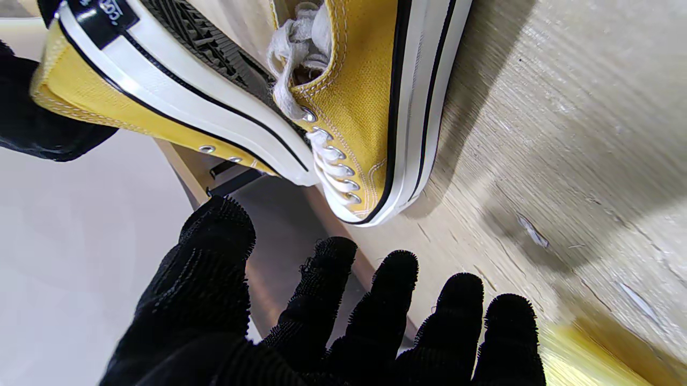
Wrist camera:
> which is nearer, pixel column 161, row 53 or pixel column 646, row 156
Pixel column 646, row 156 is nearer the lens.
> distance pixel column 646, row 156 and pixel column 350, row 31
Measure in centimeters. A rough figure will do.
Around 9cm.
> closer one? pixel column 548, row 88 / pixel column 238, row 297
The closer one is pixel column 238, row 297.
